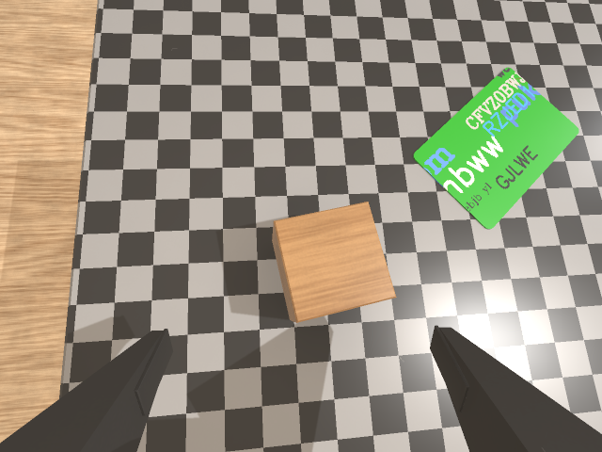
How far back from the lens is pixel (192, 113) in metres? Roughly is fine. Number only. 0.17
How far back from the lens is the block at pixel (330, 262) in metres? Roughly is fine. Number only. 0.12
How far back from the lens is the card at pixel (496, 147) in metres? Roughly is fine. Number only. 0.18
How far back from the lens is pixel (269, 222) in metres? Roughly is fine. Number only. 0.16
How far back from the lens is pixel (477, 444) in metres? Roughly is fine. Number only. 0.08
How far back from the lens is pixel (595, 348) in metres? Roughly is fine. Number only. 0.16
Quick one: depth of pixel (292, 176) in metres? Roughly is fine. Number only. 0.17
